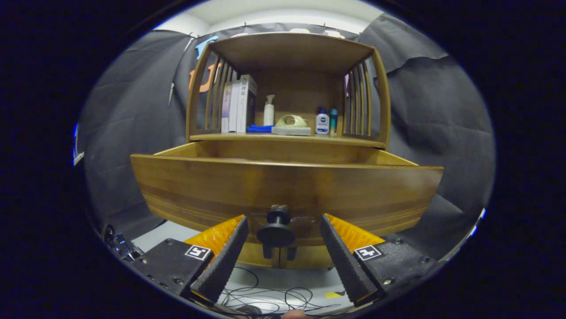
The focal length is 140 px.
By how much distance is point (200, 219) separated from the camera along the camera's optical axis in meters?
0.15

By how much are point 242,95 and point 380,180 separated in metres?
0.53

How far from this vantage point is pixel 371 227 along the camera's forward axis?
15.3 centimetres

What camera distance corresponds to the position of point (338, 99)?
600 millimetres

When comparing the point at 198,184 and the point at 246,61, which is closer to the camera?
the point at 198,184

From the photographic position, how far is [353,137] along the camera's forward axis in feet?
1.69

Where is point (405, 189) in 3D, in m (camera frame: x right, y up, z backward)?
(0.159, -0.042, -0.137)

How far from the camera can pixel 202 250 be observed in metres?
0.06

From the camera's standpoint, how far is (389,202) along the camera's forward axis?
14.2 cm

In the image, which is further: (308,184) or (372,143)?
(372,143)

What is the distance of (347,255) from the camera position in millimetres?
65

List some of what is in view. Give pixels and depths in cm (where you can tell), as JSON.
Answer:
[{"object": "greenish dish", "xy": [291, 121]}, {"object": "blue cloth", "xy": [260, 129], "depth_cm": 50.9}, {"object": "cabinet desk", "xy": [353, 141], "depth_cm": 32.6}, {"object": "dark round knob", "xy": [276, 231]}, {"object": "pump bottle", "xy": [269, 110], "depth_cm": 58.1}]

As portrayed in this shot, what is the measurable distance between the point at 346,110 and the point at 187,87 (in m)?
1.17

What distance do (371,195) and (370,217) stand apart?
43mm

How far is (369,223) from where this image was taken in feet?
0.49

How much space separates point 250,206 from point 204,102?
1.04m

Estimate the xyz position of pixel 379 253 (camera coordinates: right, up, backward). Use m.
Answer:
(0.057, -0.064, -0.054)

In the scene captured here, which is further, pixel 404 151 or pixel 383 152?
pixel 404 151
